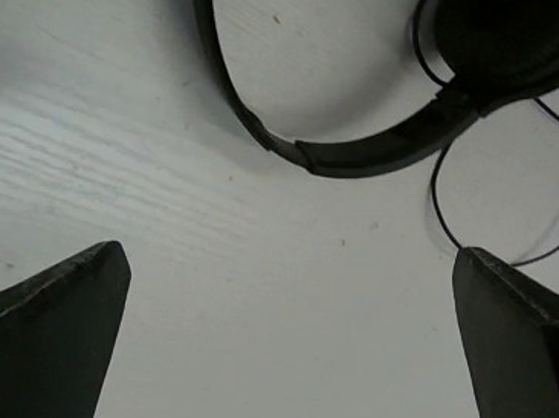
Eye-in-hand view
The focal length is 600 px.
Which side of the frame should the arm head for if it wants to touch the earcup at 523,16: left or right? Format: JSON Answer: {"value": "right"}
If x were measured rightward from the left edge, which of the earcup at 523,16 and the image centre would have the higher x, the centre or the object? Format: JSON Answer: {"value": "the object"}
